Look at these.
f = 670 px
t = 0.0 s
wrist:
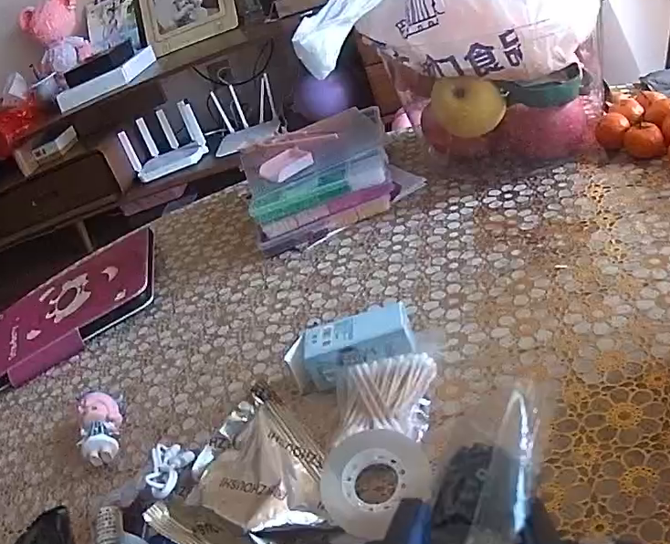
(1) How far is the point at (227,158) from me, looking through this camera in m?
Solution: 2.003 m.
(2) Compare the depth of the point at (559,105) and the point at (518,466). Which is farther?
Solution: The point at (559,105).
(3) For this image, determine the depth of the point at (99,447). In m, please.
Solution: 0.471 m.
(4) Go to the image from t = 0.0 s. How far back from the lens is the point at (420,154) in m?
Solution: 0.720 m.
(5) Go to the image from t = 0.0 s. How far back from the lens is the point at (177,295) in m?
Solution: 0.656 m.
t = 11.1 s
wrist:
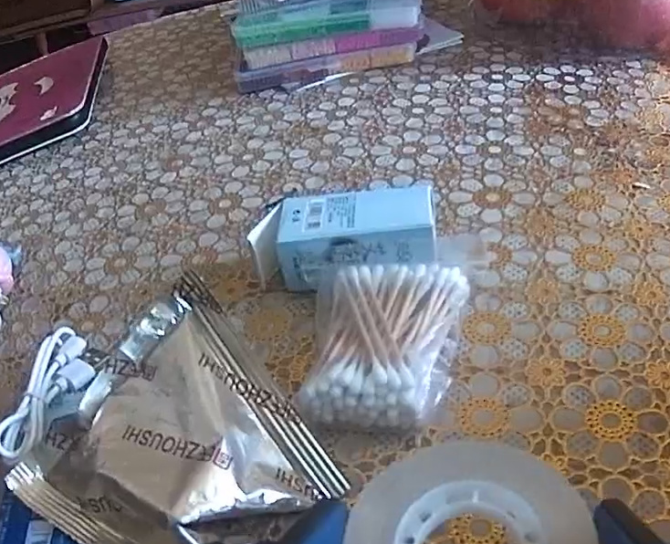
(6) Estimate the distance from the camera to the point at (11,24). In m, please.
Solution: 1.845 m.
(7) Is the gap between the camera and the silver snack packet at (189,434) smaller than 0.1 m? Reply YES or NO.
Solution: NO.
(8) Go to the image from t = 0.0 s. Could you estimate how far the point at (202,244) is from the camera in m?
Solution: 0.734 m.
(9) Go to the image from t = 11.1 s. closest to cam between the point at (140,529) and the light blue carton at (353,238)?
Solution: The point at (140,529).
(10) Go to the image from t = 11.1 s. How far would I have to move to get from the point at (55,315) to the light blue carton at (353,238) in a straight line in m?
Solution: 0.169 m.
